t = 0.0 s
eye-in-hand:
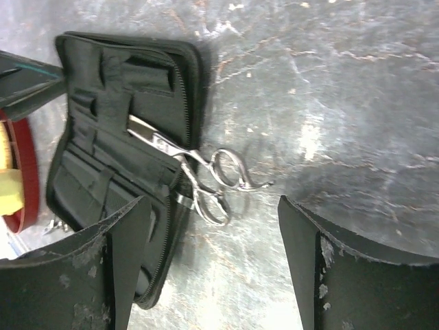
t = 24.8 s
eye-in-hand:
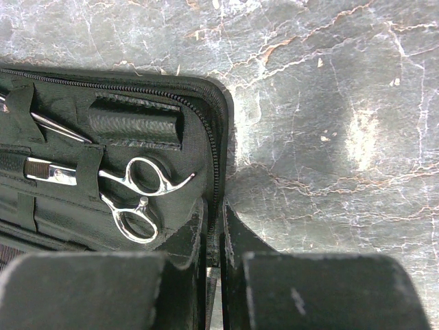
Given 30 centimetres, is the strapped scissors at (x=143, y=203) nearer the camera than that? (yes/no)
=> yes
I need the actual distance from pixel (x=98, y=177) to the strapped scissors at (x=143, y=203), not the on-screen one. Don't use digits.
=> three centimetres
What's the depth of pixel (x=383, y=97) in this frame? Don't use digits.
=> eleven centimetres
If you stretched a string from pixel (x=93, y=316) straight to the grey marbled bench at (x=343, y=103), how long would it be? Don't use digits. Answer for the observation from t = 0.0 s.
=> thirteen centimetres
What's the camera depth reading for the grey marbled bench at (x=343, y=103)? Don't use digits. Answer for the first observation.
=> thirteen centimetres
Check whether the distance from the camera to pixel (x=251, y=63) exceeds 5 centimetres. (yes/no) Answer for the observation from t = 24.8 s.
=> yes
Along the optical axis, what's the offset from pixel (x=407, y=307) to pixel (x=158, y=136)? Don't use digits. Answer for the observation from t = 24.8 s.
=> eleven centimetres
